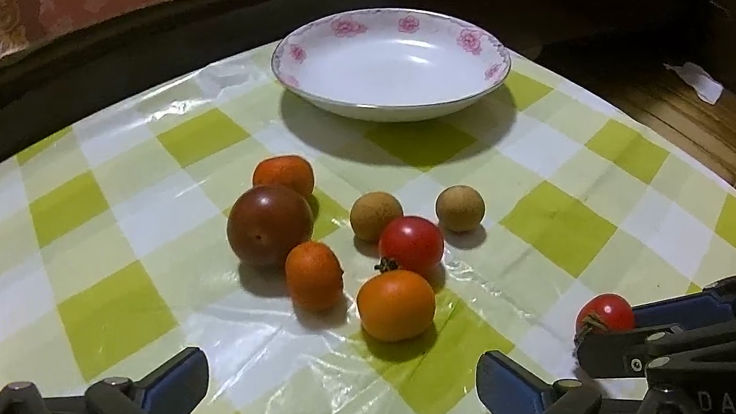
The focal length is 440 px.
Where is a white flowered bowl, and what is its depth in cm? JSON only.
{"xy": [391, 28], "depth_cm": 36.9}
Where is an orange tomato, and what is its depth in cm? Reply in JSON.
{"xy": [395, 305], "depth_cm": 17.8}
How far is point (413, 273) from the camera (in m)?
0.186
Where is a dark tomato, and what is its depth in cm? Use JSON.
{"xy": [270, 225], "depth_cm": 19.8}
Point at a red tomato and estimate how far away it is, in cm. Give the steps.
Position in the image: (412, 244)
Edge pixels: (378, 241), (443, 250)
Size in pixels = sqrt((443 - 378)^2 + (250 - 241)^2) = 66 px
Physical size ≈ 3.1 cm
Depth = focal length * physical size / size in pixels = 440 * 3.1 / 66 = 20.7 cm
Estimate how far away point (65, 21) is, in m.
0.282
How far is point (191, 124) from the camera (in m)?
0.316
